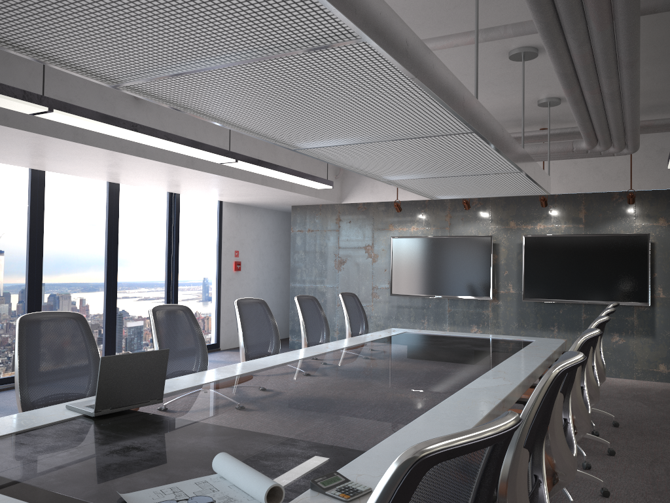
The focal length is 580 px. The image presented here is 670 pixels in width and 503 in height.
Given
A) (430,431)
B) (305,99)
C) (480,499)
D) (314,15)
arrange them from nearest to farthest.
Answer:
(480,499), (314,15), (430,431), (305,99)

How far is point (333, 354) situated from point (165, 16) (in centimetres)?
316

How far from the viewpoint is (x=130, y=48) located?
234 cm

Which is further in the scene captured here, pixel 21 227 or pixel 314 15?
pixel 21 227

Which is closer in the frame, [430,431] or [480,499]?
[480,499]

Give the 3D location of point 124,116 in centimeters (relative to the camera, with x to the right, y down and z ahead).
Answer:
(-208, -134, 574)

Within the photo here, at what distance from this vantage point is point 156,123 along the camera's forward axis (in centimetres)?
611

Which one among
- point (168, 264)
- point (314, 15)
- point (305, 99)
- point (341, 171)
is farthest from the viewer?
point (341, 171)

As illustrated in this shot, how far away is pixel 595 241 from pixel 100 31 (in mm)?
7305

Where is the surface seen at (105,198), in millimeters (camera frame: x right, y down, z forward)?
(-3141, -719, 7925)

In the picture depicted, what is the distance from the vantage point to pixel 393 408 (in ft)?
9.52

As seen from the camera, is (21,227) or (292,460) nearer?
(292,460)

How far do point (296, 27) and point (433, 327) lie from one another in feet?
24.5

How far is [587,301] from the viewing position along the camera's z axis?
7946 millimetres

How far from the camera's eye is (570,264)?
318 inches

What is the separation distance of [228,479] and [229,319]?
849 cm

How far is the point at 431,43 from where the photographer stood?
4393 mm

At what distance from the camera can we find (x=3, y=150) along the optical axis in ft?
18.5

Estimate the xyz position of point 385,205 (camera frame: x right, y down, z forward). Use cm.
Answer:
(82, -75, 953)

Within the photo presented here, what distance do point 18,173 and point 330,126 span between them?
16.1 ft

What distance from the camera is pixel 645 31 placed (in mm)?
4596

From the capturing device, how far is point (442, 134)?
3.68 metres

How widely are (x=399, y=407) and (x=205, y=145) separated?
3.22 meters
